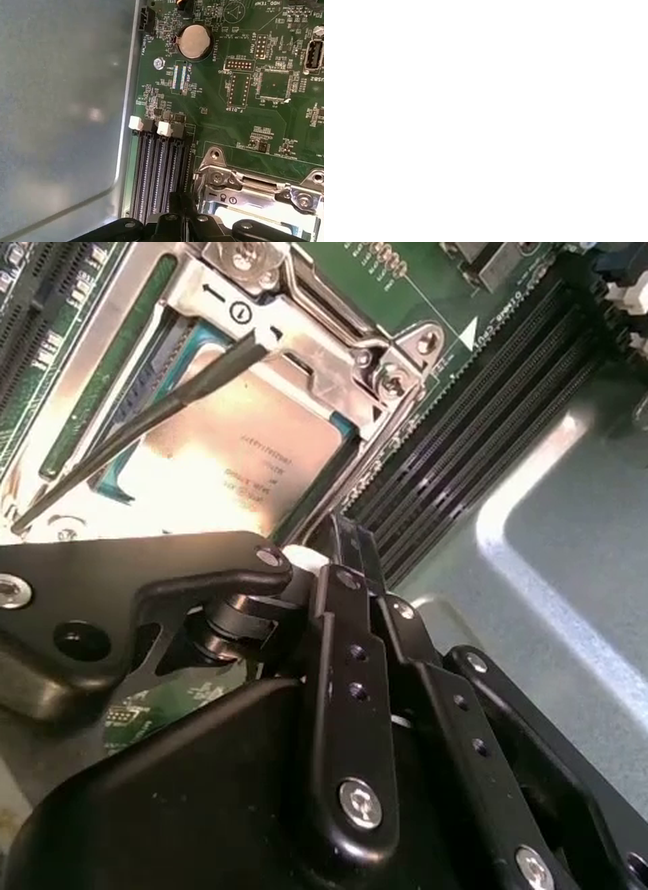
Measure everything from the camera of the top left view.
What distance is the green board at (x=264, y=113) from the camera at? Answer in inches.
5.6in.
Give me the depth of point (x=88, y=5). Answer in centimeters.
13.1cm.
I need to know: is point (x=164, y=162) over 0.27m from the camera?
No.
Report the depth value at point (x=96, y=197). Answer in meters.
0.164m.
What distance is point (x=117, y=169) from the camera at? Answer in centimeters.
17.9cm.
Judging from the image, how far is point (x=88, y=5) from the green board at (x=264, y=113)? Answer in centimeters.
11.1cm.
